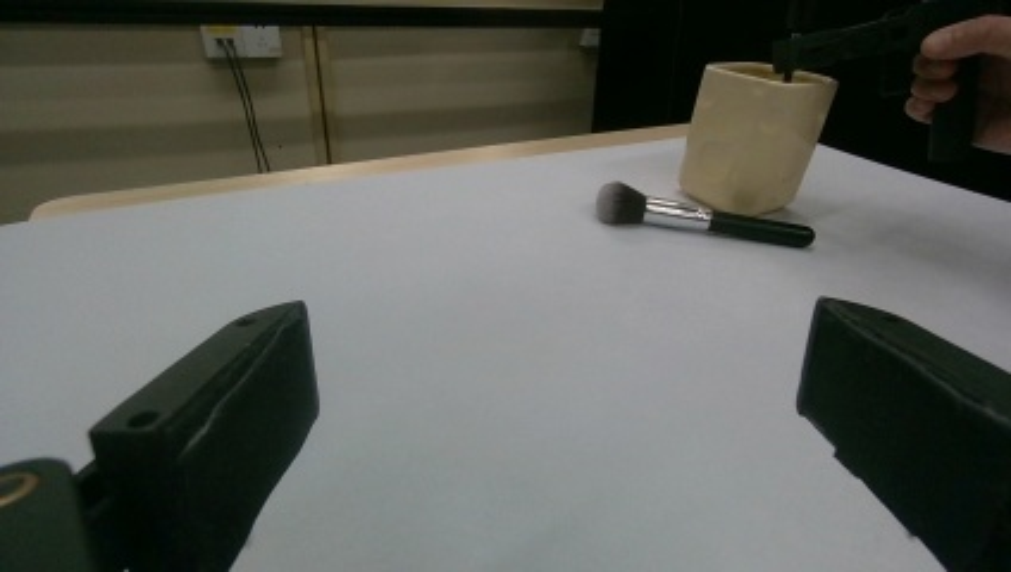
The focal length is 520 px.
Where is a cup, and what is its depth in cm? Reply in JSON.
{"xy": [759, 113], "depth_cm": 38.2}
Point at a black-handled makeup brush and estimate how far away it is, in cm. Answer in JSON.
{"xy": [625, 208], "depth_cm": 39.6}
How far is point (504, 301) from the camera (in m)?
0.306
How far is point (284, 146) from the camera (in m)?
1.439
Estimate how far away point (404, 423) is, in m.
0.224
